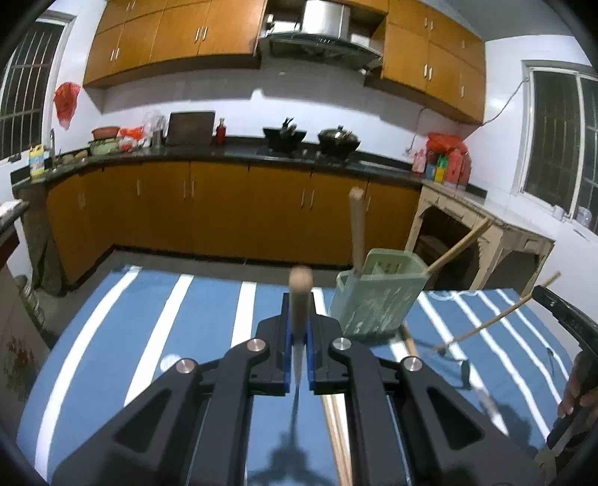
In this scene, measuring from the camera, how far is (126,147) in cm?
143.1

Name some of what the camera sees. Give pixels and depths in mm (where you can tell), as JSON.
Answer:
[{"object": "pale green perforated utensil holder", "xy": [378, 295], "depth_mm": 296}, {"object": "wooden chopstick", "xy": [300, 299]}, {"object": "blue white-striped tablecloth", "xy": [150, 337], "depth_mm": 285}]

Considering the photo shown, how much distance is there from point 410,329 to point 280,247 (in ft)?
4.126

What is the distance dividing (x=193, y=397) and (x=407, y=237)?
1.791m

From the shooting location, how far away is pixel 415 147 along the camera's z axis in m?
1.848

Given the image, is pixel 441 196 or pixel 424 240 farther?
pixel 424 240

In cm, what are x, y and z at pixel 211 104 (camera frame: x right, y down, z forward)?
(-72.9, -117.1, 156.6)

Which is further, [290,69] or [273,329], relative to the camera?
[290,69]

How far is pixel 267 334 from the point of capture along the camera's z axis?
89 mm

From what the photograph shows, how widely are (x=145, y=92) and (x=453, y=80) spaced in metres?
2.716

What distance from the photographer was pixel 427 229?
153.8 centimetres

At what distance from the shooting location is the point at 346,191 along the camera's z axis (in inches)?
56.36

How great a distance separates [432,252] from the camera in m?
1.268

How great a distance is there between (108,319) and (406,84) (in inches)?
78.96

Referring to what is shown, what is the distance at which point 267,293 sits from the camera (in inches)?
17.18

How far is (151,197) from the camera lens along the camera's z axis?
4.340 ft

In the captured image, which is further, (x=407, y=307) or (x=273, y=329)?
(x=407, y=307)

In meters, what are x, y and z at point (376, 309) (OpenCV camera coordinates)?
(0.114, 0.096, 0.312)
